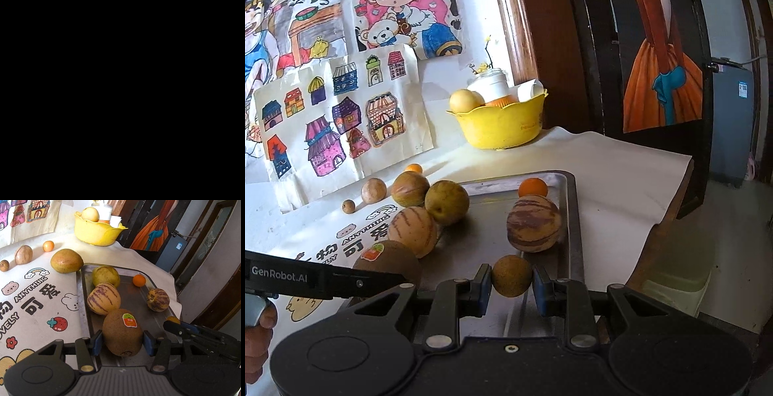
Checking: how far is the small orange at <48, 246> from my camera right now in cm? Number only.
26.9
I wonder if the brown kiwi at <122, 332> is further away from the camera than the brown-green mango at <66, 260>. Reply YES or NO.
NO
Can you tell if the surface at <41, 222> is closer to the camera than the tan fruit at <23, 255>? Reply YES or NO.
NO
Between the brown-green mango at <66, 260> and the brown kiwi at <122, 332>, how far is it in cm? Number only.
17.6
